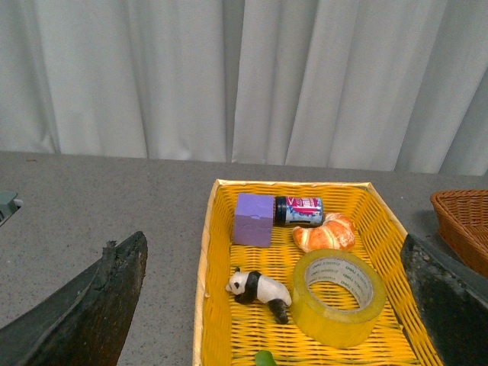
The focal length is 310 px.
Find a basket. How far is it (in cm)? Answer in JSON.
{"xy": [232, 331], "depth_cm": 35.7}
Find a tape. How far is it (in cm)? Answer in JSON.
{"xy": [338, 328], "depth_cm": 32.9}
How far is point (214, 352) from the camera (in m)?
0.293
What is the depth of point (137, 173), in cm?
64.8
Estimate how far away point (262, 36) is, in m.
0.544
